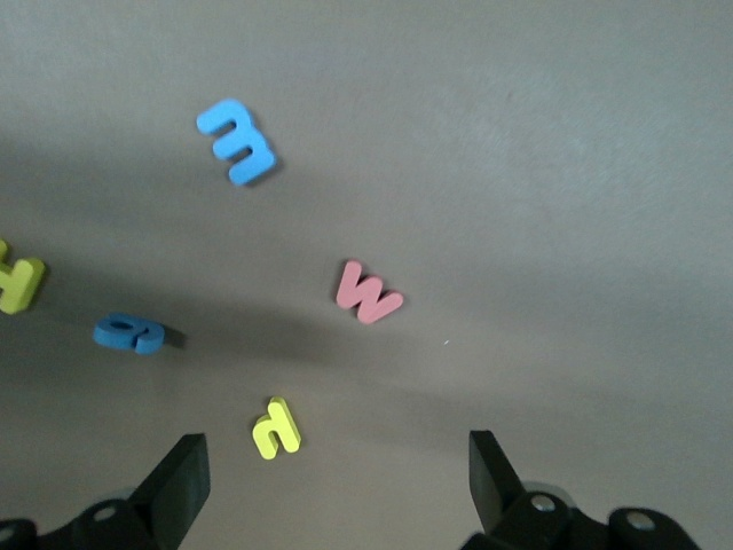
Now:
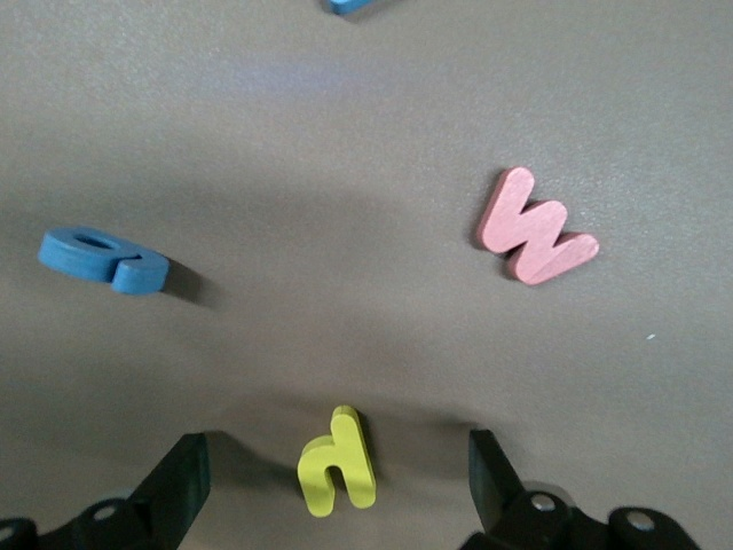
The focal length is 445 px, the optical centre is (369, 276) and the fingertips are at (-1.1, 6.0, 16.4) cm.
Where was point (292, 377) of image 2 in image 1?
[243, 383]
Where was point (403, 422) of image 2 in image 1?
[311, 401]
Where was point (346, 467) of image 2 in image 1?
[280, 430]
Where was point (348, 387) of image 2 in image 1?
[276, 385]
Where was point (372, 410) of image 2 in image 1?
[291, 396]
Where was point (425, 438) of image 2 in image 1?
[325, 408]
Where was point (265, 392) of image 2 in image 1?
[228, 393]
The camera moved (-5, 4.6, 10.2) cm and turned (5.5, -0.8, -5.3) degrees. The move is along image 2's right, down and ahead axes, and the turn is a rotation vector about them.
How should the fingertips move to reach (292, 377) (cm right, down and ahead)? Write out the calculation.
Match in image 1: (243, 383)
Lens distortion: small
Corrected for the turn = (243, 383) rotated by (-5.5, 0.8, 5.3) degrees = (235, 417)
Shift in x = 235 - 292 = -57 px
Pixels from centre = 235 - 369 = -134 px
Depth = (focal length × move right - pixels from centre × move ahead) / shift = (445 × (-5) - (-134) × 10.2) / (-57) = (-2225 - (-1366.8)) / (-57) = -858.2 / (-57) = 15.1 cm
Right of the camera = (x - centre x) × depth / focal length = (292 - 369) × 15.1 / 445 = -2.6 cm
Down from the camera = (y - centre y) × depth / focal length = (377 - 276) × 15.1 / 445 = 3.4 cm
From the fingertips = (right, down, depth) - fingertips = (-2.6, 3.4, 15.1) - (-1.1, 6.0, 16.4) = (-1.5, -2.6, -1.3) cm
Would the fingertips close on that exact spot? no
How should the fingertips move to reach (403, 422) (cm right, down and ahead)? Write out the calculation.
Match in image 1: (311, 401)
Lens distortion: small
Corrected for the turn = (311, 401) rotated by (-5.5, 0.8, 5.3) degrees = (302, 442)
Shift in x = 302 - 403 = -101 px
Pixels from centre = 302 - 369 = -67 px
Depth = (focal length × move right - pixels from centre × move ahead) / shift = (445 × (-5) - (-67) × 10.2) / (-101) = (-2225 - (-683.4)) / (-101) = -1541.6 / (-101) = 15.3 cm
Right of the camera = (x - centre x) × depth / focal length = (403 - 369) × 15.3 / 445 = 1.2 cm
Down from the camera = (y - centre y) × depth / focal length = (422 - 276) × 15.3 / 445 = 5.0 cm
From the fingertips = (right, down, depth) - fingertips = (1.2, 5.0, 15.3) - (-1.1, 6.0, 16.4) = (2.3, -1.0, -1.1) cm
Would the fingertips close on that exact spot? maybe
